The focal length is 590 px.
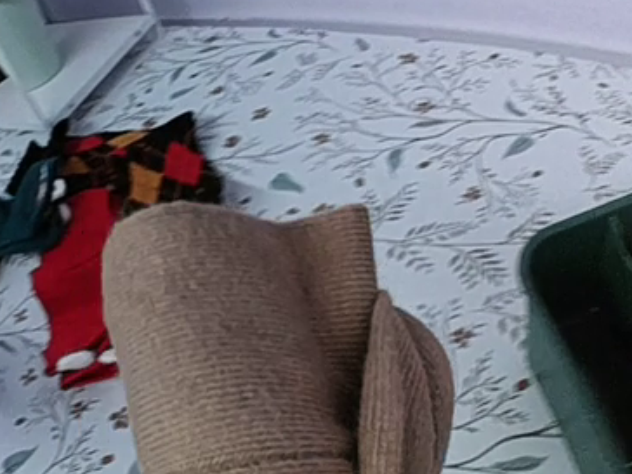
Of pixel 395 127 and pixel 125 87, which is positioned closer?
pixel 395 127

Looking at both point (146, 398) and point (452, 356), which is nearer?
point (146, 398)

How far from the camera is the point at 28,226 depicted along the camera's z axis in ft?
1.440

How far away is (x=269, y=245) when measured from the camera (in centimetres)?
9.5

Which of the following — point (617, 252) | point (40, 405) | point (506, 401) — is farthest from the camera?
point (40, 405)

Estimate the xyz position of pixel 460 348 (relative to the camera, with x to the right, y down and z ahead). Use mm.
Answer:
(85, 64, 334)

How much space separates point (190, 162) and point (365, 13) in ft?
0.852

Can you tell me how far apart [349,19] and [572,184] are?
32.6cm

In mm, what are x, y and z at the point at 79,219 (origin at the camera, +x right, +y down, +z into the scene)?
(-195, -14, 460)

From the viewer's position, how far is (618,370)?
292mm

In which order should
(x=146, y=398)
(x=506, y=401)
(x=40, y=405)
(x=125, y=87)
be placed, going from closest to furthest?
(x=146, y=398)
(x=506, y=401)
(x=40, y=405)
(x=125, y=87)

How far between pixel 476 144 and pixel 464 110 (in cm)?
4.3

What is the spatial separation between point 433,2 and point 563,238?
0.357 meters

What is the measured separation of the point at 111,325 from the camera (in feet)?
0.287

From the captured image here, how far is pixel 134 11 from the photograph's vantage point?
0.742 m

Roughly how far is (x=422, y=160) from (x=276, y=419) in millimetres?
384

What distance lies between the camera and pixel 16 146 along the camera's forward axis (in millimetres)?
596

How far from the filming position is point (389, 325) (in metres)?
0.096

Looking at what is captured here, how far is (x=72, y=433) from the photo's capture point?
35.1 centimetres

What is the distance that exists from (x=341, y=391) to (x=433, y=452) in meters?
0.021

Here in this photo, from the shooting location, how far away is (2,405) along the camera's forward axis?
1.232ft

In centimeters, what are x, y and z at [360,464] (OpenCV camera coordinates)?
(0.6, 3.2, 7.9)
